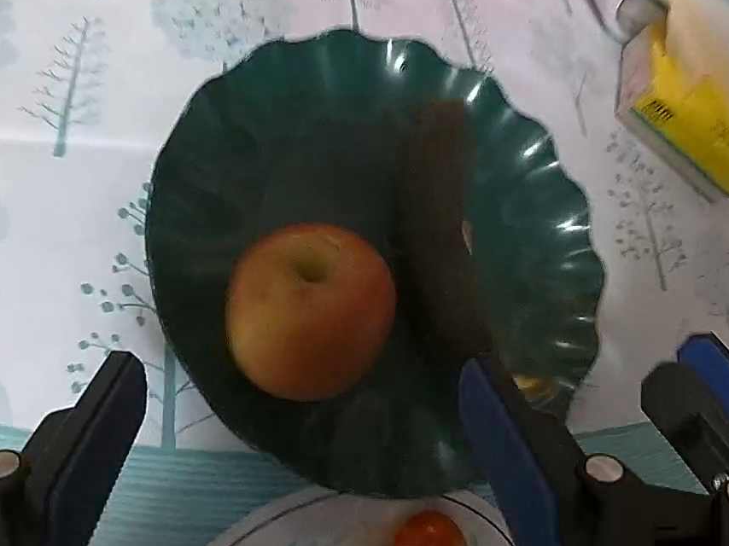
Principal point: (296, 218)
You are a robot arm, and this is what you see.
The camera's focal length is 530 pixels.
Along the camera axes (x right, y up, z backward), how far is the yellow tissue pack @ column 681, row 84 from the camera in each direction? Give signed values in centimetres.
(29.8, 10.9, -31.6)
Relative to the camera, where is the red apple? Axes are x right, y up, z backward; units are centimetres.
(0.5, -2.3, -18.0)
